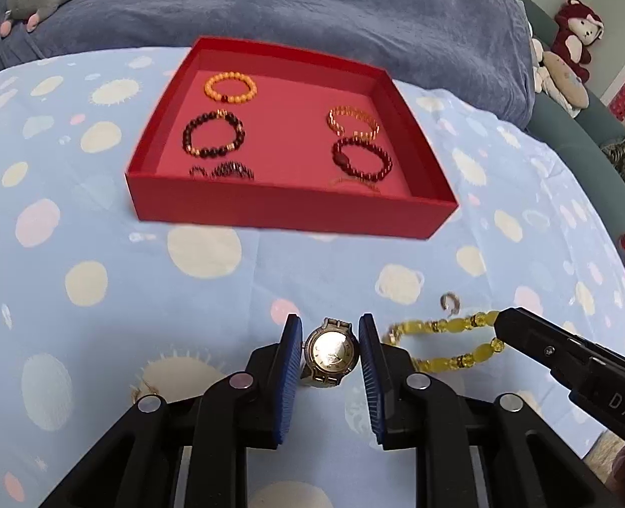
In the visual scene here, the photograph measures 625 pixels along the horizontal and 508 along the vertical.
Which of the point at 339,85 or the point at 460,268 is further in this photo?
the point at 339,85

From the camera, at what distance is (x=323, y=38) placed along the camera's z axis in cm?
70.6

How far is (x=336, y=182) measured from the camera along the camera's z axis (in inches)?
10.62

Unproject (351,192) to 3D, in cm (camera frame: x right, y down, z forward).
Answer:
(2.6, -4.0, 19.9)

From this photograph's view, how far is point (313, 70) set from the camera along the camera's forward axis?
339mm

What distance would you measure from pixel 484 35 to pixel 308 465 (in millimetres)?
1503

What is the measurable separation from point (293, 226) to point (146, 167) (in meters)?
0.120

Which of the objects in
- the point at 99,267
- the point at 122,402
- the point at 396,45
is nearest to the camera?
the point at 122,402

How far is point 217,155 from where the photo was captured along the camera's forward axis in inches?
9.84

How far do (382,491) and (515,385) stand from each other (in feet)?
0.477

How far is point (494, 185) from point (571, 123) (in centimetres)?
128.6

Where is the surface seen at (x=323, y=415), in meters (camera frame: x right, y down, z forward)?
(0.006, 0.096, 0.166)

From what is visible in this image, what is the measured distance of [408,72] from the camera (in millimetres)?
809

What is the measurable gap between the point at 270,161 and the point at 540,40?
7.163ft

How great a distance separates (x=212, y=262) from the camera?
7.90 inches

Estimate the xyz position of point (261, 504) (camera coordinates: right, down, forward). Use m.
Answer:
(-0.031, 0.140, 0.128)

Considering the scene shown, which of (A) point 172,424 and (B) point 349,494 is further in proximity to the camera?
(B) point 349,494

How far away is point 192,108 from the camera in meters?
0.277

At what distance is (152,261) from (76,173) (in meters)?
0.123

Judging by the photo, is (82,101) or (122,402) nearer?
(122,402)

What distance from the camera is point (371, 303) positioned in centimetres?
21.5

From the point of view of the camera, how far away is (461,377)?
0.198 metres

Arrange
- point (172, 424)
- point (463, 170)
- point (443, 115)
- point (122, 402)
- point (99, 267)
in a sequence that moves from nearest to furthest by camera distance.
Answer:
point (172, 424)
point (122, 402)
point (99, 267)
point (463, 170)
point (443, 115)
